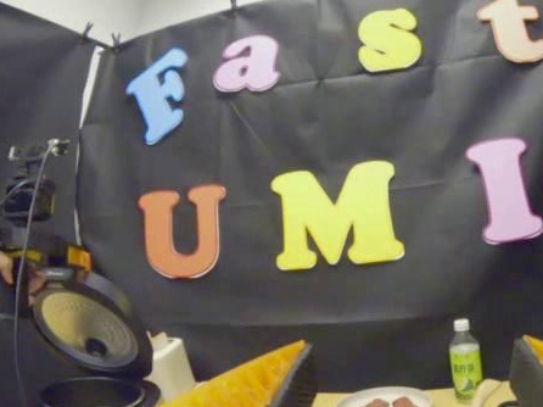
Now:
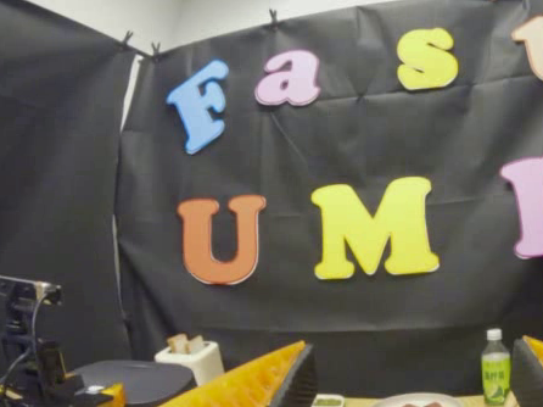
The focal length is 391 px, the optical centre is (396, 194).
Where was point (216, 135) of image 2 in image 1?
[175, 125]
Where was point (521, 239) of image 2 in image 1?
[490, 224]
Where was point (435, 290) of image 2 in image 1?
[399, 279]
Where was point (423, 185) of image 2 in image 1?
[385, 170]
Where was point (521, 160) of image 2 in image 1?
[488, 142]
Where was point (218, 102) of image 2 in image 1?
[177, 91]
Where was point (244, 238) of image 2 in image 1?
[204, 229]
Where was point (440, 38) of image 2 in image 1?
[402, 19]
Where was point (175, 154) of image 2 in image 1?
[135, 145]
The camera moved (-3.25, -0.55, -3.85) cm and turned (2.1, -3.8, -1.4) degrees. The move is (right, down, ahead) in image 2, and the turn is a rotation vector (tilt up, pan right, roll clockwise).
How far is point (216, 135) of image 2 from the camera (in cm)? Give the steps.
Same point in image 1: (175, 125)
Lens distortion: too large to triangulate
Depth by eye ≈ 114.9 cm
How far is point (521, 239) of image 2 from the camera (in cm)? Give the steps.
Same point in image 1: (490, 224)
Lens distortion: too large to triangulate
Depth by eye ≈ 94.4 cm
